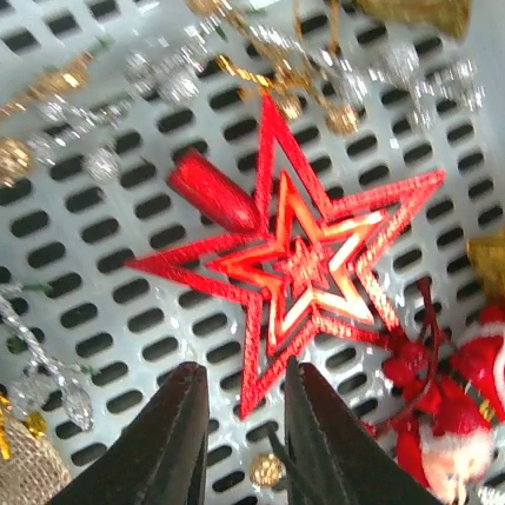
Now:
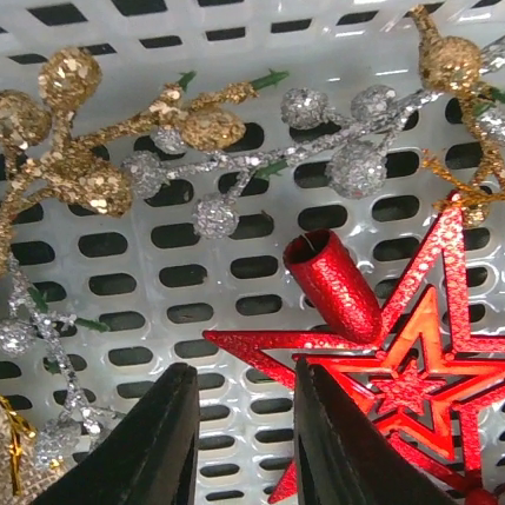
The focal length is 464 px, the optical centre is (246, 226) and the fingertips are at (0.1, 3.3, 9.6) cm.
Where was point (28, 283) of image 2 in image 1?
out of view
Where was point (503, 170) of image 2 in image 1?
[289, 66]
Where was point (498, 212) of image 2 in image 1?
[310, 106]
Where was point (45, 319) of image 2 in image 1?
out of view
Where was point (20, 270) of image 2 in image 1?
out of view
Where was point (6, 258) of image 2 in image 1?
out of view
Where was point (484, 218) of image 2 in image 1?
[301, 112]
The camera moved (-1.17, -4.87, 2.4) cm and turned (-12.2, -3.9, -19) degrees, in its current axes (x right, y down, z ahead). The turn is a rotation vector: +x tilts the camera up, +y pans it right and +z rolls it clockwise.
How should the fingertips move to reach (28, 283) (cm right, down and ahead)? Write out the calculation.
Match in image 1: out of view, so can't triangulate
Estimated depth ~ 9.4 cm
Right of the camera = (x - centre x) * depth / focal length = (28 - 246) * 9.4 / 464 = -4.4 cm
Down from the camera = (y - centre y) * depth / focal length = (283 - 226) * 9.4 / 464 = 1.2 cm
Offset = (right, down, depth) - fingertips = (-4.4, 1.2, 9.4) - (0.1, 3.3, 9.6) = (-4.5, -2.1, -0.2) cm
Would the fingertips close on that exact spot? no
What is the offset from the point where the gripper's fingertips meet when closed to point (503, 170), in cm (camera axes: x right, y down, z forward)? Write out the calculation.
Match in image 1: (289, 66)
Lens distortion: small
Without the rotation = (289, 66) rotated by (12.2, 3.9, 19) degrees = (400, -24)
Parallax in y = -24 - 170 = -194 px
Pixels from centre = -24 - 226 = -250 px
Depth = (focal length * move down - pixels from centre * move ahead) / parallax = (464 * (-4.87) - (-250) * 2.4) / (-194) = (-2259.68 - (-600)) / (-194) = -1659.68 / (-194) = 8.6 cm
Right of the camera = (x - centre x) * depth / focal length = (503 - 246) * 8.6 / 464 = 4.8 cm
Down from the camera = (y - centre y) * depth / focal length = (170 - 226) * 8.6 / 464 = -1.0 cm
Offset = (right, down, depth) - fingertips = (4.8, -1.0, 8.6) - (0.1, 3.3, 9.6) = (4.7, -4.3, -1.0) cm
Would the fingertips close on that exact spot? no
